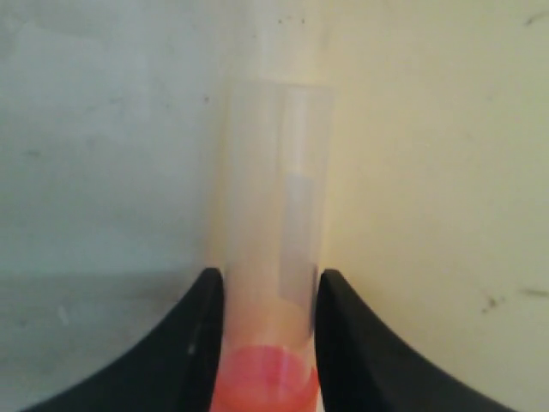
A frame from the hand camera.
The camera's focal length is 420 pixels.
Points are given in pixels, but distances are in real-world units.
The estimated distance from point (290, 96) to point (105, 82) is 4.6 cm.
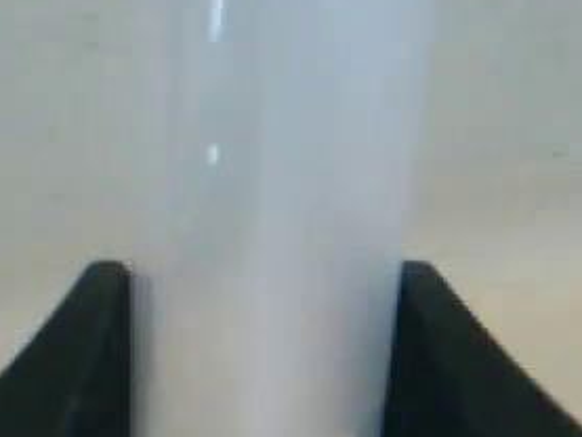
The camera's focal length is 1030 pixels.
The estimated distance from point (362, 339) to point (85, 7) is 10.4 cm.
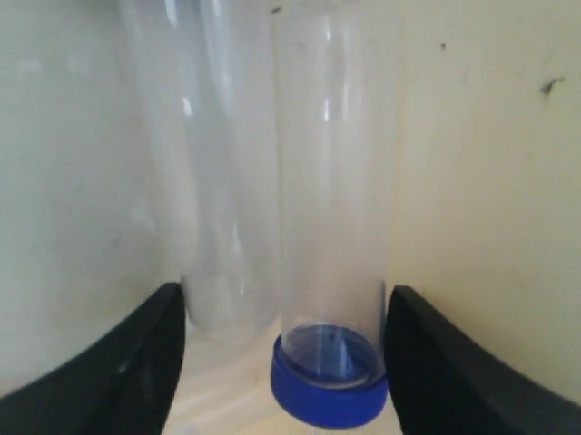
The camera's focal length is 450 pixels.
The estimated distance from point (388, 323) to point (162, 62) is 8.6 cm.
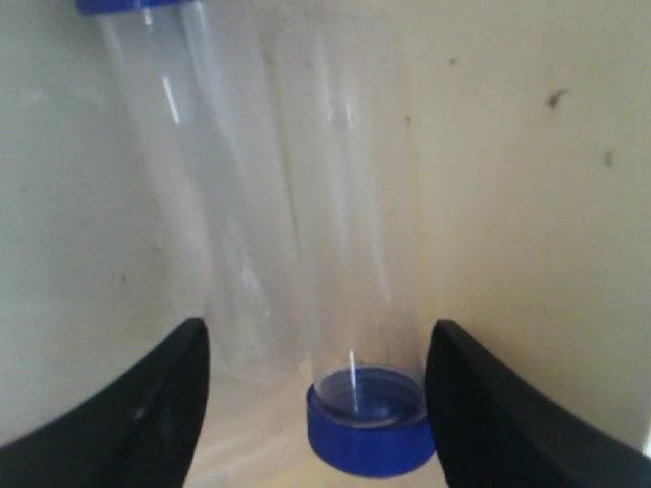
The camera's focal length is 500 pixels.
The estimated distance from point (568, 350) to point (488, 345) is 2.1 cm.
